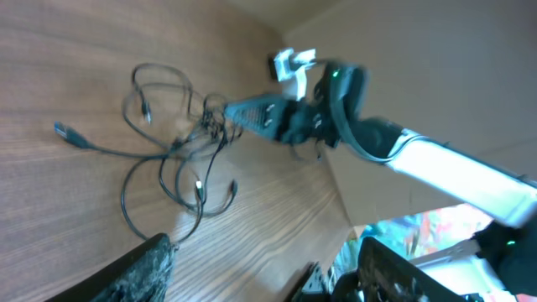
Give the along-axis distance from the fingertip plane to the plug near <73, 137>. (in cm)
21.7 centimeters
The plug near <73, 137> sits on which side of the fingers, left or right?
left
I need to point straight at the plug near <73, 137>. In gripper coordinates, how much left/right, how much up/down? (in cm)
left 22.7 centimeters, down 5.1 centimeters
